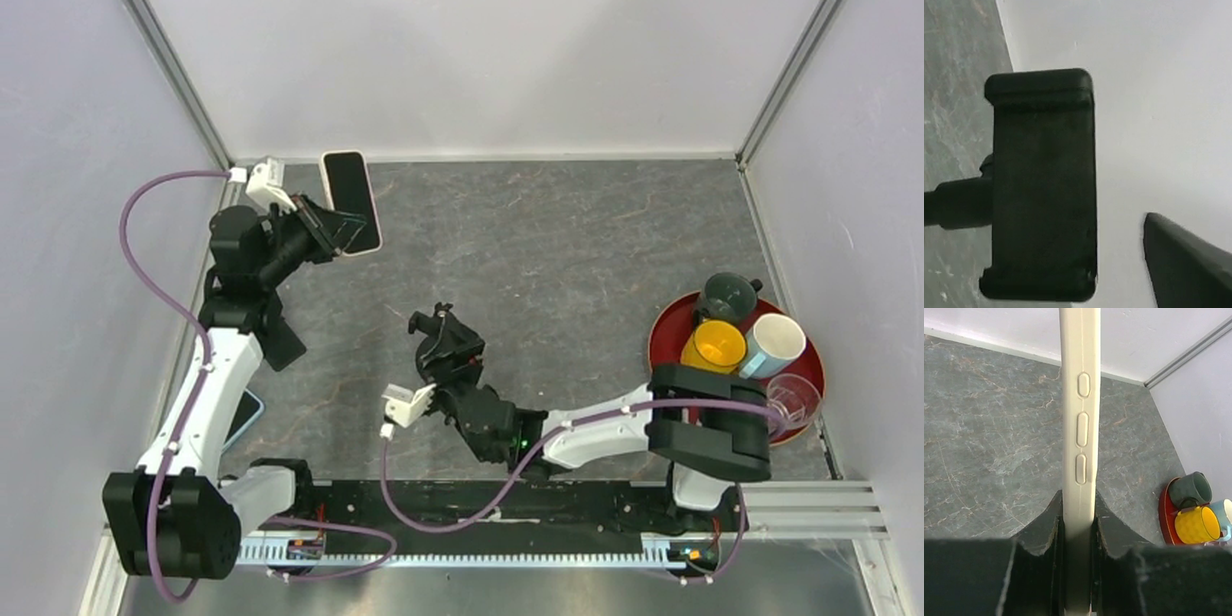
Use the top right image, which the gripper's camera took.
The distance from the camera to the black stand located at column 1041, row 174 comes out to 14 cm.
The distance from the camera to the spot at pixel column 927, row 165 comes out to 38 cm.
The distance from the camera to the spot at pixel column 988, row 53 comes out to 57 cm.
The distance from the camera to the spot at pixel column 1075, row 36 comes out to 66 cm.
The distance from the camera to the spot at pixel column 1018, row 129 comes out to 15 cm.
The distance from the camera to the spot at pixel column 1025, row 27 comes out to 67 cm.
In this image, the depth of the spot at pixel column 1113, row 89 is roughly 68 cm.
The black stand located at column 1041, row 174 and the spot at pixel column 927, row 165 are 27 cm apart.
